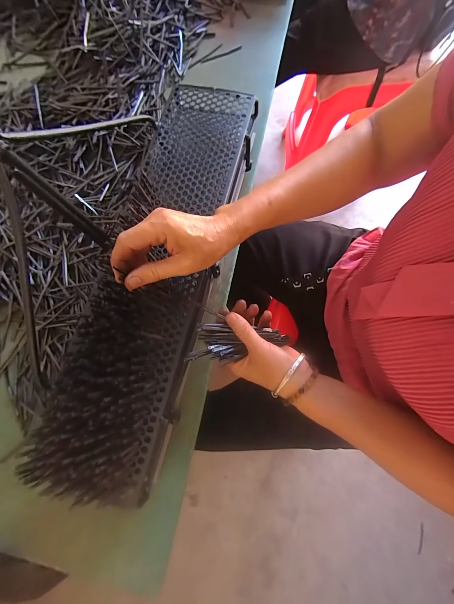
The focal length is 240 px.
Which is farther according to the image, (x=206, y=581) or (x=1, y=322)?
(x=206, y=581)

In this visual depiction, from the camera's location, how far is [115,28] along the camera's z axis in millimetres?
465

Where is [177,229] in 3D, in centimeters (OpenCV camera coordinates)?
(-4.5, -6.7, 22.0)

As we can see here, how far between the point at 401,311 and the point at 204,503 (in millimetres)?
988

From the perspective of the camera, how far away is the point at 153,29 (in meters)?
0.498

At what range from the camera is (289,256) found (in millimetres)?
454

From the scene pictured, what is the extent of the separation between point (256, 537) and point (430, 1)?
1.584 meters

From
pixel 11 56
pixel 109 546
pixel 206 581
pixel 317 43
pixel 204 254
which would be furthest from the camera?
pixel 206 581

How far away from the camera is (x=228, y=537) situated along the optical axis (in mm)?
847

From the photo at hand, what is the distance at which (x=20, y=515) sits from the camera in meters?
0.345

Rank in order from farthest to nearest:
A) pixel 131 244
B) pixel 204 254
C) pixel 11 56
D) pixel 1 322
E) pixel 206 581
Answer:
pixel 206 581 > pixel 11 56 > pixel 1 322 > pixel 204 254 > pixel 131 244

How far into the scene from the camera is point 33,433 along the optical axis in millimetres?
262

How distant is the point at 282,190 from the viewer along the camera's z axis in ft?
0.867

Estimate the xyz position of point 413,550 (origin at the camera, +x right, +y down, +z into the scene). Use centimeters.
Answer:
(63.6, 84.8, 81.3)

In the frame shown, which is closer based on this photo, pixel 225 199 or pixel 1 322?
pixel 225 199

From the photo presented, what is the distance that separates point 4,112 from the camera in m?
0.497

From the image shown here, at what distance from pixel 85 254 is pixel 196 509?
37.21 inches

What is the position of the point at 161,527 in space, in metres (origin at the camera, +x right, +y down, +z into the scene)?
(-0.091, 0.313, 0.331)

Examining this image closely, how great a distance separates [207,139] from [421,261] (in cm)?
33.4

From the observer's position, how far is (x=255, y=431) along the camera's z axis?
0.499m

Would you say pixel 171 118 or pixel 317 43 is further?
pixel 317 43

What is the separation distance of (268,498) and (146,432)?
32.57 inches

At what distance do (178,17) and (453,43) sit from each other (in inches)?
28.87
